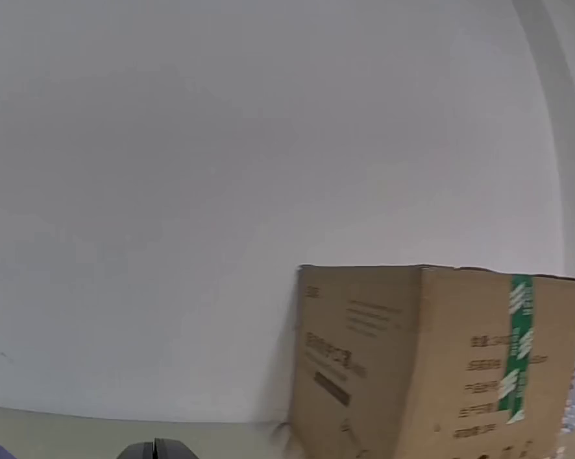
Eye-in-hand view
| estimated depth of the spot at [8, 247] (centimeters) | 93.3 |
| depth of the spot at [115, 444] (centimeters) | 78.6 |
| lens-to-spot at [61, 90] distance (centimeters) | 103.8 |
